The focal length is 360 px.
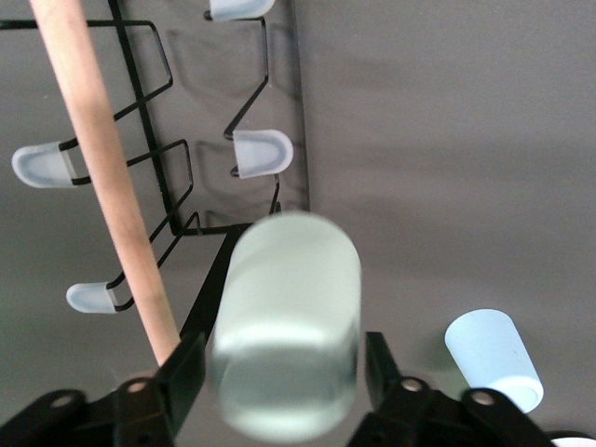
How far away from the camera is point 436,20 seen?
261 millimetres

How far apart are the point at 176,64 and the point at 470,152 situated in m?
0.252

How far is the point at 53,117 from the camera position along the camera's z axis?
29.9 cm

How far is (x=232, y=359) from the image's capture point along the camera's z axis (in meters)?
0.131

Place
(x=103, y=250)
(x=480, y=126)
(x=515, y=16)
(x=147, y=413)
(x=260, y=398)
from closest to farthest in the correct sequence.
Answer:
(x=147, y=413), (x=260, y=398), (x=515, y=16), (x=480, y=126), (x=103, y=250)

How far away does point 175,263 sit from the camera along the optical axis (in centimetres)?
36.6

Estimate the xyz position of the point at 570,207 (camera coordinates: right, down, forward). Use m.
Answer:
(0.248, -0.016, 0.328)

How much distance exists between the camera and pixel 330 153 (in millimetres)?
310

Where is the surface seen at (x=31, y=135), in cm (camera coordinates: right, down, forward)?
(-23.1, -7.7, 30.6)

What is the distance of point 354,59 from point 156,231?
0.761 feet

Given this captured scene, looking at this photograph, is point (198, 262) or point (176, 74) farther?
point (198, 262)

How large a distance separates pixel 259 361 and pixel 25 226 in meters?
0.339

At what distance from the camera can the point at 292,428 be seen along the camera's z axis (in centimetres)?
13.4

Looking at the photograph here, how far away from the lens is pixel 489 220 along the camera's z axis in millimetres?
336

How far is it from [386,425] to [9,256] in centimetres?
42.4

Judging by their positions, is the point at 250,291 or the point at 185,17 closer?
the point at 250,291

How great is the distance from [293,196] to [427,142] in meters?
0.125

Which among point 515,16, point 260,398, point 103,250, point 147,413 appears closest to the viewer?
point 147,413

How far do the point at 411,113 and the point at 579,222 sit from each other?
19.8cm

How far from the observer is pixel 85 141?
0.131m

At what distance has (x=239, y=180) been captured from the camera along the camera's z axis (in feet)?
1.063

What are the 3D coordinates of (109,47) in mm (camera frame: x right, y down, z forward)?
(-146, -136, 274)

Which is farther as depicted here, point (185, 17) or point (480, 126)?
point (480, 126)
